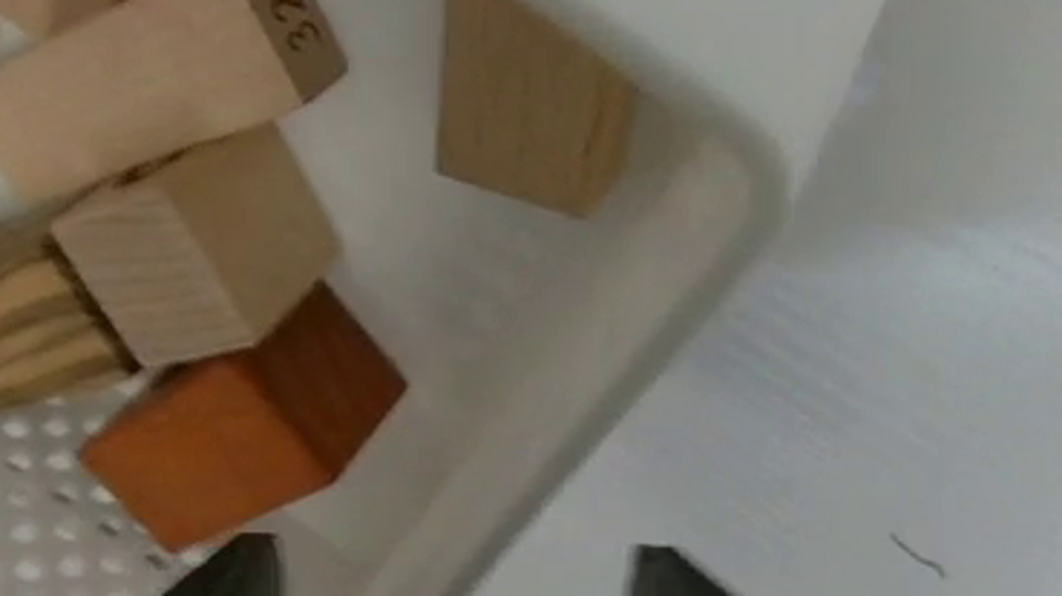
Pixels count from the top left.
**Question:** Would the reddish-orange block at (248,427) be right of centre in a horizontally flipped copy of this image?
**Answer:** yes

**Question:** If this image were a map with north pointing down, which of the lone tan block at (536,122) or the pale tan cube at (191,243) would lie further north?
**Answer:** the pale tan cube

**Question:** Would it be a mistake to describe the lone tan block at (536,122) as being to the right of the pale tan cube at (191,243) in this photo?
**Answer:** no

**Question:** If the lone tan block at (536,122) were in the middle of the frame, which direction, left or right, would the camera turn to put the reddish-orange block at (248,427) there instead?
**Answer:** left

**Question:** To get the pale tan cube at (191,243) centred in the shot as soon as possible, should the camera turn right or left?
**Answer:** left

